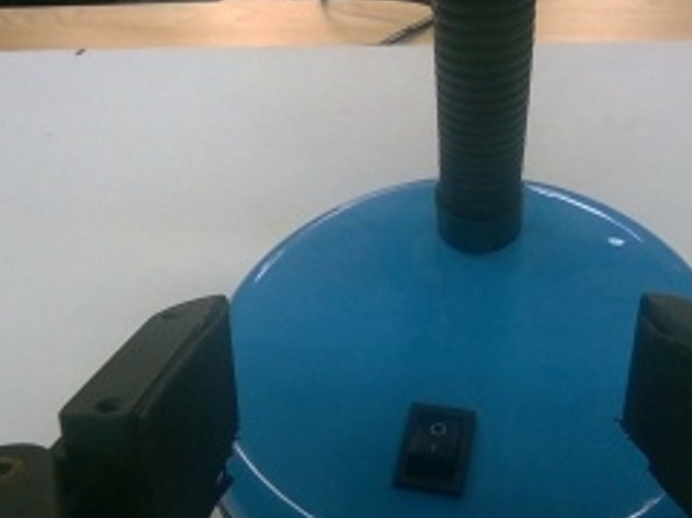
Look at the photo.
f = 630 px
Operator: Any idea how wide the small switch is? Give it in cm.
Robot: 1.4 cm
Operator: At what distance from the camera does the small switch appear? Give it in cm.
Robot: 13.8 cm
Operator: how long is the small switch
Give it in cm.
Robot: 2.0 cm
